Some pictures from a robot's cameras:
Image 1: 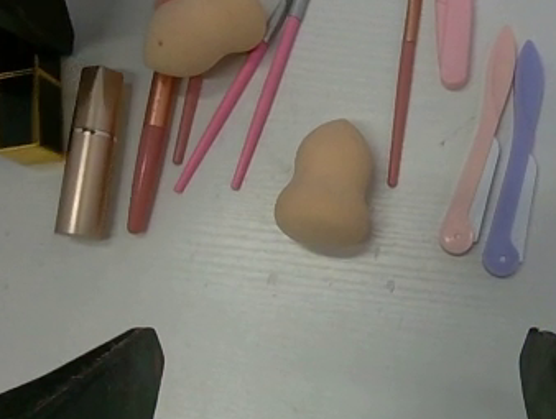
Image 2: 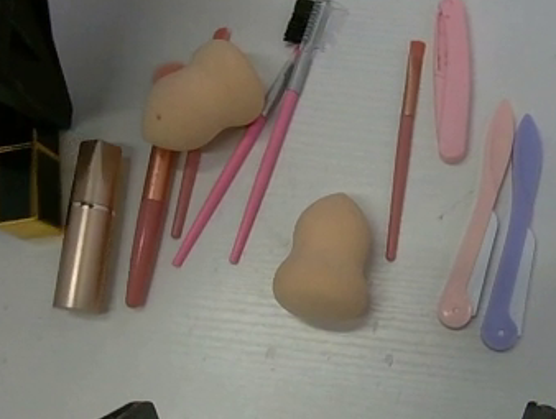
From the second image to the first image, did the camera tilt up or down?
Down.
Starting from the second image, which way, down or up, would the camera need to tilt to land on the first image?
Down.
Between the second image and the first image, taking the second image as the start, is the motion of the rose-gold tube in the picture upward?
Yes.
